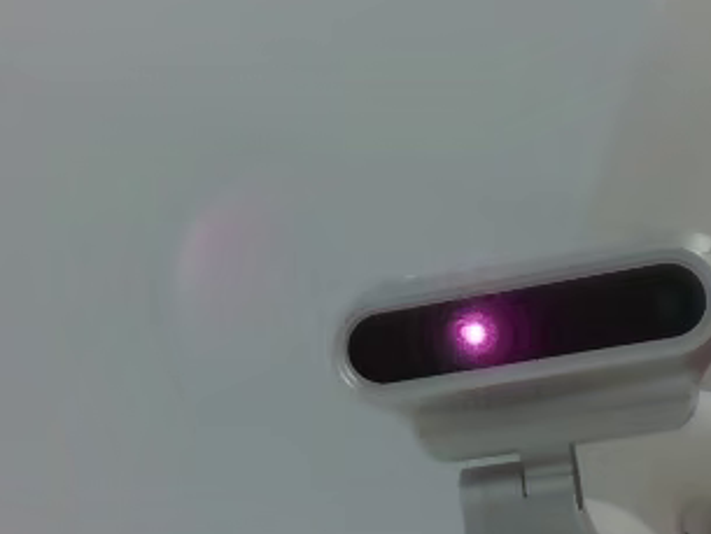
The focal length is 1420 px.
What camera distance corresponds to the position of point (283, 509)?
75.4cm

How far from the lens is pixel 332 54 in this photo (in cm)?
75.8

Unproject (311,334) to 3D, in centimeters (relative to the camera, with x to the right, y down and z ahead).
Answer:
(-2.4, 3.6, 75.5)

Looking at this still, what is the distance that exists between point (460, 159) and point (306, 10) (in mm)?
115

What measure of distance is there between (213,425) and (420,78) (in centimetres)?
21.6

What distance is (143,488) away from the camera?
76.0 centimetres

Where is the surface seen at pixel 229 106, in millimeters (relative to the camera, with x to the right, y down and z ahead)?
(-68, -86, 761)

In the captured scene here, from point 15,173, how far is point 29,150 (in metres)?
0.01

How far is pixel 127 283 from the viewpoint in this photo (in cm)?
76.3

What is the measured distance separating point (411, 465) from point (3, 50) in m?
0.32

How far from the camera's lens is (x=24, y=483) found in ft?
2.51

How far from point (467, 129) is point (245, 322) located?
156 mm

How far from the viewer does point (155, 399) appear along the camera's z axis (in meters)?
0.76

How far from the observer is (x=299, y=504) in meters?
0.75

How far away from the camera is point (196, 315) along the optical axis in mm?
759

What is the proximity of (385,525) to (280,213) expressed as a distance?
0.576 feet

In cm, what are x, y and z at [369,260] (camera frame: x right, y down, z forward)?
(0.7, -0.4, 75.3)

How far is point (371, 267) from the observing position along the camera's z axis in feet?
2.47
